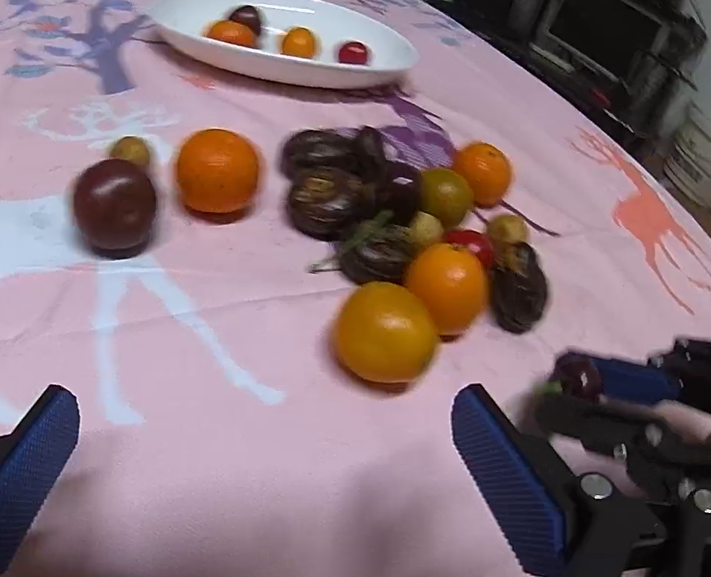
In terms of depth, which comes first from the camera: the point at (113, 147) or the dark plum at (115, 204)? The dark plum at (115, 204).
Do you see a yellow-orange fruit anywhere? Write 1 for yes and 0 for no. 1
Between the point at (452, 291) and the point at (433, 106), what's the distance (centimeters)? Approx. 26 cm.
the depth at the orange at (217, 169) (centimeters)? Approx. 19 cm.
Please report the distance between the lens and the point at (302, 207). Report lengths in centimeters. Approx. 22 cm.
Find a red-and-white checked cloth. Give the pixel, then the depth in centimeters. Not in view.
